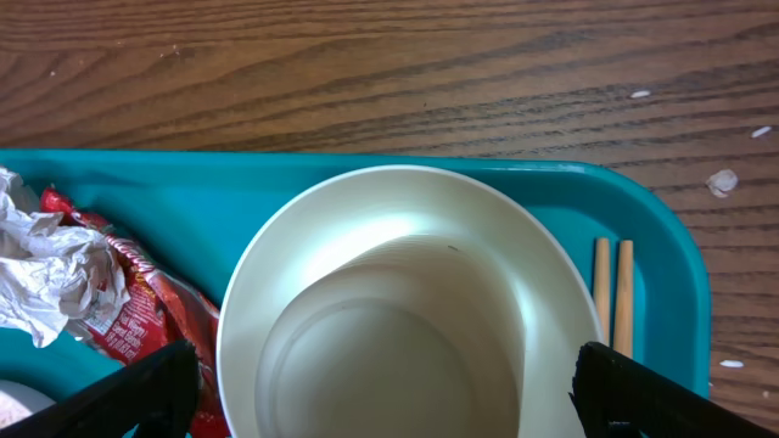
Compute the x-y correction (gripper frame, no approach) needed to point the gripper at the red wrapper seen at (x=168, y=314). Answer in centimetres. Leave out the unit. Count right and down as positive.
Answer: -9.2, 3.5
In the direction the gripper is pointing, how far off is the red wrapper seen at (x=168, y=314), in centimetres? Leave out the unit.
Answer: 6.1
